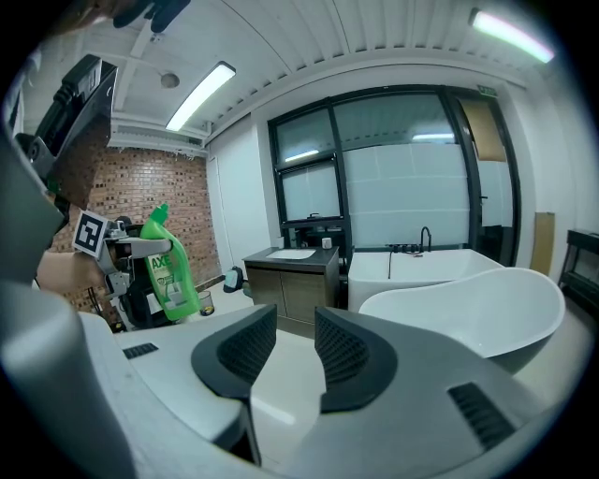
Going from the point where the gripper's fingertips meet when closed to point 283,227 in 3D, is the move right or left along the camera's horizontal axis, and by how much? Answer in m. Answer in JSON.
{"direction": "left", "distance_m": 0.191}

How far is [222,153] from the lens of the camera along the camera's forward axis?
1927 mm

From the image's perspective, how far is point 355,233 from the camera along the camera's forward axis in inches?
65.76

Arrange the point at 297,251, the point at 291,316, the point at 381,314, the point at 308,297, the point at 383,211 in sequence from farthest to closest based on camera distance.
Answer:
the point at 383,211, the point at 297,251, the point at 291,316, the point at 308,297, the point at 381,314

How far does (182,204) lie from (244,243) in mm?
1216

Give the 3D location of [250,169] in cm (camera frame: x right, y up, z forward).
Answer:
(-62.1, 90.7, 172.4)

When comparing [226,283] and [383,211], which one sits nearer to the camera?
[383,211]

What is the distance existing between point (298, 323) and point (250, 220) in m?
1.410

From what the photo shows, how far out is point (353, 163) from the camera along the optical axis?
4.902 feet

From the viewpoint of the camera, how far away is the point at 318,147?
1631 mm

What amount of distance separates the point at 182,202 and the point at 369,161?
8.879ft

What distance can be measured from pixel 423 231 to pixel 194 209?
126.12 inches

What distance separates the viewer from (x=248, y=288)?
6.619 feet

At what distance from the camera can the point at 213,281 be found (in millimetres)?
2302

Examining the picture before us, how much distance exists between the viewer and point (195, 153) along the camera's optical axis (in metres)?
1.948

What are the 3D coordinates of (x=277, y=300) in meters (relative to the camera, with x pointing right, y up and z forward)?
(-0.166, -0.537, 1.135)

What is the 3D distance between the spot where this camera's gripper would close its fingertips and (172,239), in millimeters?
260

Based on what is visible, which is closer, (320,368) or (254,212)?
(320,368)

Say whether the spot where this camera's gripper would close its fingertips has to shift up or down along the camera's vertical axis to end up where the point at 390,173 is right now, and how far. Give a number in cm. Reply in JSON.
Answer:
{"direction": "up", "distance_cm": 77.7}

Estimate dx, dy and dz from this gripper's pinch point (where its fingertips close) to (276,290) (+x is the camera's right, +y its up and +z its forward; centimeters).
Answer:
(-16.1, -38.2, 100.8)

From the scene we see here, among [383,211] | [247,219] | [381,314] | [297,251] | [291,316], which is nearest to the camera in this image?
[381,314]

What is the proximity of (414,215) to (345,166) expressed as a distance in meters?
0.981

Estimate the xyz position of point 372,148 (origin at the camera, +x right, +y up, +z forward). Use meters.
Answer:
(0.870, 1.040, 1.363)

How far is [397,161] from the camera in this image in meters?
1.274

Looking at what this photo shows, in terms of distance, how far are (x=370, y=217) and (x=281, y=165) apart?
1.341 meters

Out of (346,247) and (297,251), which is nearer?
(297,251)

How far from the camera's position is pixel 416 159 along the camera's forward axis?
117.3 cm
